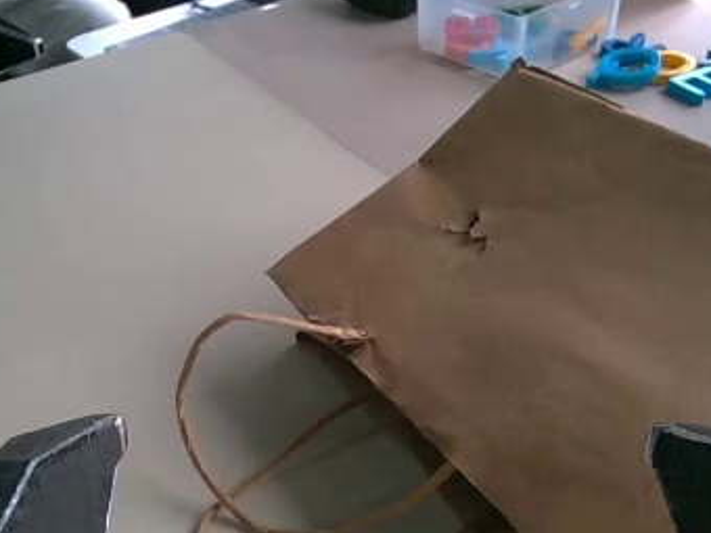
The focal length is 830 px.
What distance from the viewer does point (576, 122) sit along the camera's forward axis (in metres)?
0.357

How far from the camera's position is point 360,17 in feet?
2.481

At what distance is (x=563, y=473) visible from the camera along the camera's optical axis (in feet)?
0.829

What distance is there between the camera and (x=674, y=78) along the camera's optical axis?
582 mm

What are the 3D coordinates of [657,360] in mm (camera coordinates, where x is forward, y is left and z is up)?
(269, -98, -31)

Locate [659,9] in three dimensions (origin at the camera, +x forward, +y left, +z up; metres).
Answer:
(0.709, -0.250, 0.210)

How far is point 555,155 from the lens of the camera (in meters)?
0.352

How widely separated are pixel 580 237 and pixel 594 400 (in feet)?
0.255

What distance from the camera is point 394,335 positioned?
319 millimetres

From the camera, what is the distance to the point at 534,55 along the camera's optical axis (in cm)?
59.9

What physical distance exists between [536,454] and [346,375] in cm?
12.7

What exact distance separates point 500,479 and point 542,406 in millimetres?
29

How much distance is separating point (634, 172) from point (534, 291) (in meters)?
0.064

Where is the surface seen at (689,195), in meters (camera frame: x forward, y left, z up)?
(0.312, -0.123, 0.026)

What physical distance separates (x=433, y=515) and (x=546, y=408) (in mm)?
67

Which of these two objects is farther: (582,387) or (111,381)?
(111,381)

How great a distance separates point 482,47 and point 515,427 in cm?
41.3

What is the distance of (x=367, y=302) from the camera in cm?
33.5

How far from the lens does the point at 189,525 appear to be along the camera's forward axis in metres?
0.306
